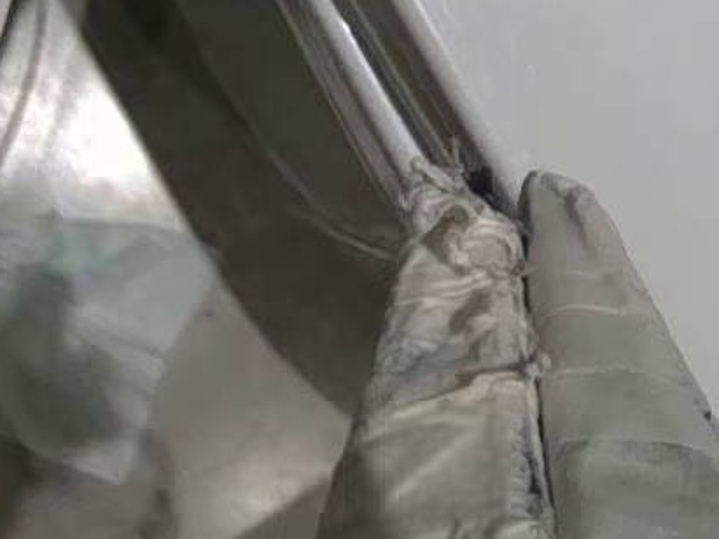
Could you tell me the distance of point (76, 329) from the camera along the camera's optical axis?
0.736 m

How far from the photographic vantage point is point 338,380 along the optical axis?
780 millimetres

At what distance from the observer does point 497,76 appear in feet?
1.095

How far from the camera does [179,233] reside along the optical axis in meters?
0.757

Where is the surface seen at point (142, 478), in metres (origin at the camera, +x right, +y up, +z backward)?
(-0.142, -0.139, -0.757)

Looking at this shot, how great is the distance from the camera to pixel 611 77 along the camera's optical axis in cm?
34.1

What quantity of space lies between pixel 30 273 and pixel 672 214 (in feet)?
1.595

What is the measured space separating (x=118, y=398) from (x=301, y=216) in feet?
0.560

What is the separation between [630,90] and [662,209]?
0.038 m

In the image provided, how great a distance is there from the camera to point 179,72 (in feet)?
2.503

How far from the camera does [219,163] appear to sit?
766mm

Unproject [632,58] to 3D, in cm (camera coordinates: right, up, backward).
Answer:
(8.3, 6.4, -34.1)

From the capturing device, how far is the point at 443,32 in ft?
1.083

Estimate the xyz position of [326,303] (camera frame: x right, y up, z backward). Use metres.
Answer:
(-0.021, -0.024, -0.782)

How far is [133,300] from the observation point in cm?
74.5
